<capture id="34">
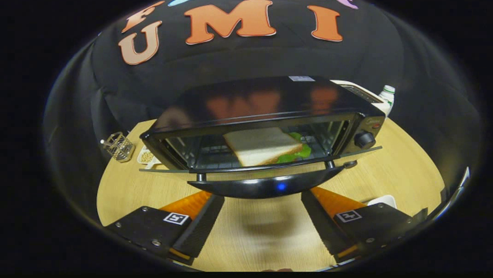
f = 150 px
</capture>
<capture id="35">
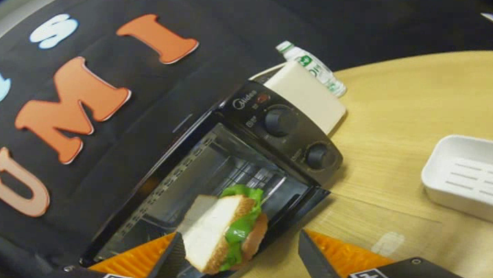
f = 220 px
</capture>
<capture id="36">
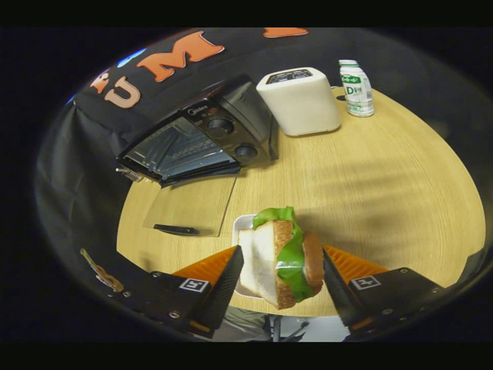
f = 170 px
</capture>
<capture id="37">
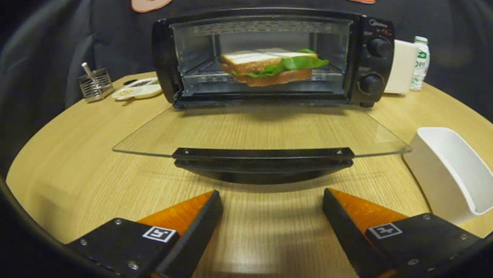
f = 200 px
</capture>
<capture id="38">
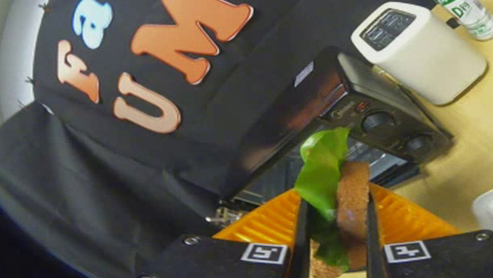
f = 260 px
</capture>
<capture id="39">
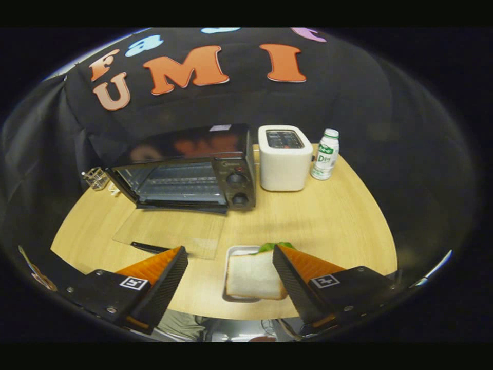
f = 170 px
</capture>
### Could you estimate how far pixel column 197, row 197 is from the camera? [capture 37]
The camera is separated from pixel column 197, row 197 by 14 cm.

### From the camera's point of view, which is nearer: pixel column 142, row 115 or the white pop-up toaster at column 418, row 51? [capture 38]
Between the white pop-up toaster at column 418, row 51 and pixel column 142, row 115, the nearer to the camera turns out to be the white pop-up toaster at column 418, row 51.

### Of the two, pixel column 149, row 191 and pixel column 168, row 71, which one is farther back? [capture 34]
Comparing pixel column 149, row 191 with pixel column 168, row 71, the object at greater depth is pixel column 168, row 71.

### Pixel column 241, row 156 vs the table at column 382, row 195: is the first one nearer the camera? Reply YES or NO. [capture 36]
NO.

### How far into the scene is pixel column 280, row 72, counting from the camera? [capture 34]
Pixel column 280, row 72 appears at a camera distance of 55 cm.

